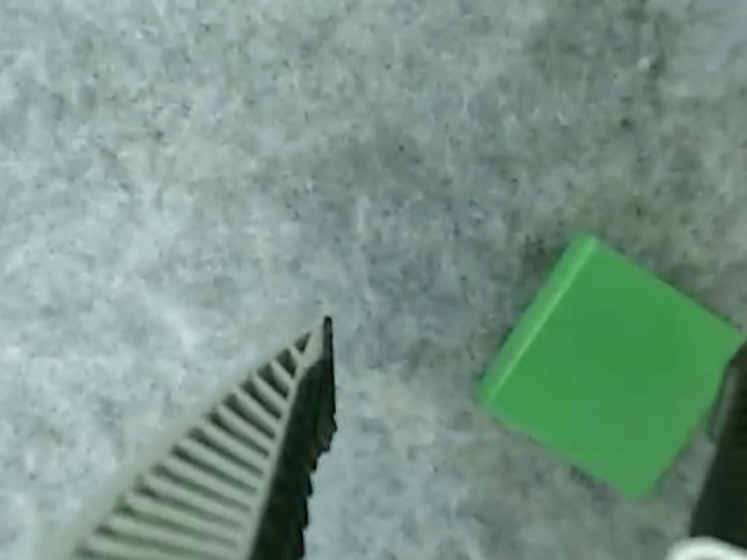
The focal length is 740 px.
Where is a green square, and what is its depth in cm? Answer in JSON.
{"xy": [608, 369], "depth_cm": 12.0}
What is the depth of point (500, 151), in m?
0.121
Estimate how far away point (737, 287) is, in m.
0.127
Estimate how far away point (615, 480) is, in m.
0.124
